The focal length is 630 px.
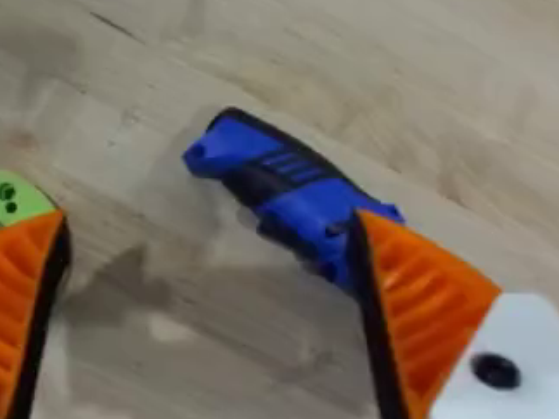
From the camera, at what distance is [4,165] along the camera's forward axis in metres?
0.300

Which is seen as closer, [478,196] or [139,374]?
[139,374]

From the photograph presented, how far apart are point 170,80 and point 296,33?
0.071 metres

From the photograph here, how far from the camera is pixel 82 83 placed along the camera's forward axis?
312 mm

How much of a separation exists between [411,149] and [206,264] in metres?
0.123

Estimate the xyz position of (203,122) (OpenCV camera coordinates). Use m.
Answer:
(-0.039, -0.045, 0.322)

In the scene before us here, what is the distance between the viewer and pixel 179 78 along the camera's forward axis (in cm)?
32.2

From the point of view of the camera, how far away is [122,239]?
309 mm

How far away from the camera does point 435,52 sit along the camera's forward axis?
1.151ft

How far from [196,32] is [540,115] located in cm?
18.9

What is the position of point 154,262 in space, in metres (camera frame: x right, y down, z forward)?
(-0.062, 0.026, 0.311)

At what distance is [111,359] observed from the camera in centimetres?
30.3

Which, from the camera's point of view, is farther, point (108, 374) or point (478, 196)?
point (478, 196)

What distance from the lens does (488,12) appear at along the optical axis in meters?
0.359

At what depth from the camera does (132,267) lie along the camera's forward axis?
0.309 meters

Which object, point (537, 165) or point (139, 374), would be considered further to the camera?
point (537, 165)

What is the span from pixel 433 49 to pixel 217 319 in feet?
0.601

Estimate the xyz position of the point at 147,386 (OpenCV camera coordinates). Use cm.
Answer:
(-6.5, 8.7, 30.5)

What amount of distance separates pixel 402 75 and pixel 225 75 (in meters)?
0.094

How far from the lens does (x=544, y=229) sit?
35.3 centimetres

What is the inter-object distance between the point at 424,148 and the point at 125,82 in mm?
160
